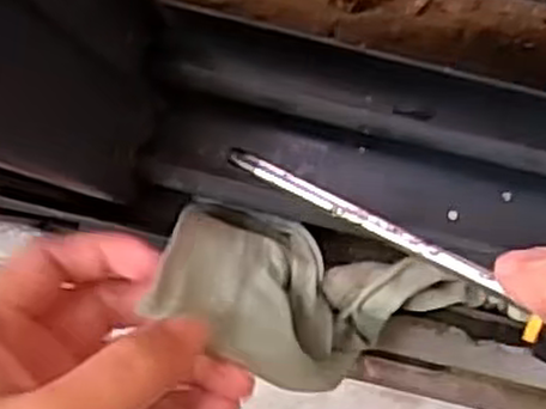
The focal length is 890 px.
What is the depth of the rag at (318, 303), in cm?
29.0
